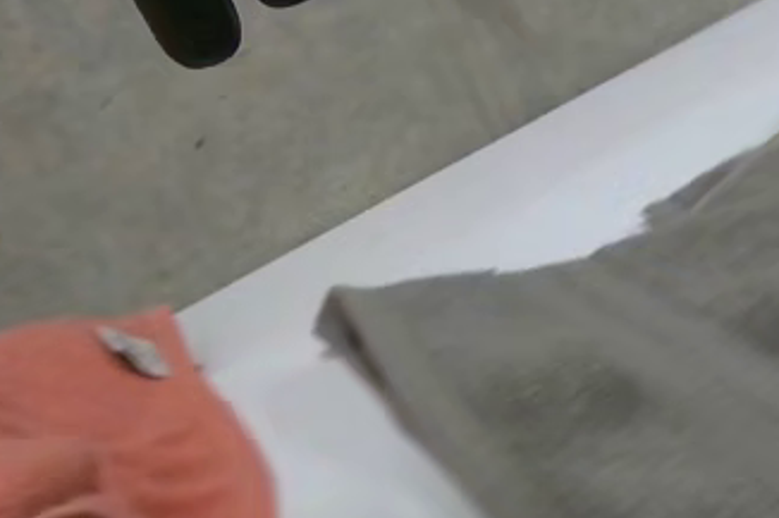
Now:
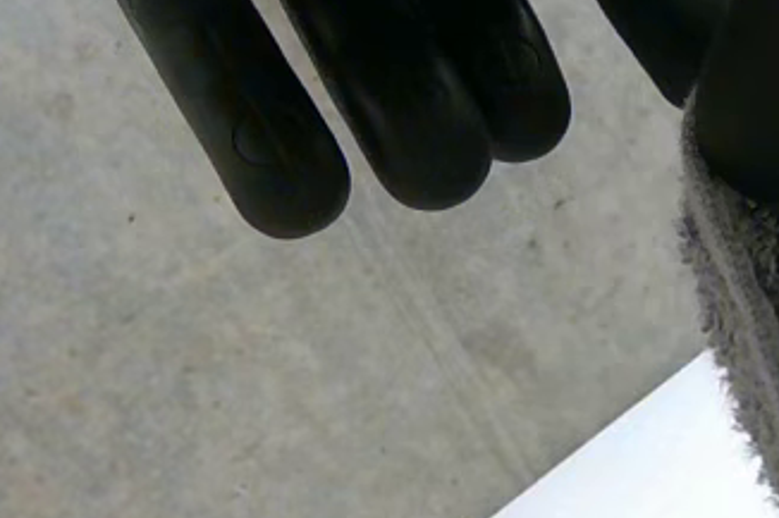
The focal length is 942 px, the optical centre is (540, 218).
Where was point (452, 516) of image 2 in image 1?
[426, 153]
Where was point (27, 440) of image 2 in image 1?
[27, 8]
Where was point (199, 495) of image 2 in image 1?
[190, 90]
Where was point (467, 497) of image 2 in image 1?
[442, 138]
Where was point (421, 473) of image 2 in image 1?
[402, 108]
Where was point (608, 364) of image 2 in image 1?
[591, 36]
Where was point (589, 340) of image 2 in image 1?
[576, 9]
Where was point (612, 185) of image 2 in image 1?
out of view
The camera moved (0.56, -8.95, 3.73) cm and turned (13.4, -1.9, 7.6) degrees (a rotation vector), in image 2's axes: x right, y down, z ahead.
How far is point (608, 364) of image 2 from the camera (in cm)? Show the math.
Match in image 1: (591, 36)
Lens distortion: small
With the camera's turn undone = (591, 36) rotated by (-13.4, 1.9, -7.6) degrees = (612, 251)
Disparity in y = 251 - 364 = -113 px
Pixels from centre = 251 - 218 = 33 px
Depth = (focal length * move down - pixels from centre * move ahead) / disparity = (942 * (-8.95) - 33 * 3.73) / (-113) = (-8430.9 - 123.09) / (-113) = -8553.99 / (-113) = 75.7 cm
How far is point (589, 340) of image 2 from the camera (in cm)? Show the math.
Match in image 1: (576, 9)
Lens distortion: small
With the camera's turn undone = (576, 9) rotated by (-13.4, 1.9, -7.6) degrees = (593, 227)
Disparity in y = 227 - 340 = -113 px
Pixels from centre = 227 - 218 = 9 px
Depth = (focal length * move down - pixels from centre * move ahead) / disparity = (942 * (-8.95) - 9 * 3.73) / (-113) = (-8430.9 - 33.57) / (-113) = -8464.47 / (-113) = 74.9 cm
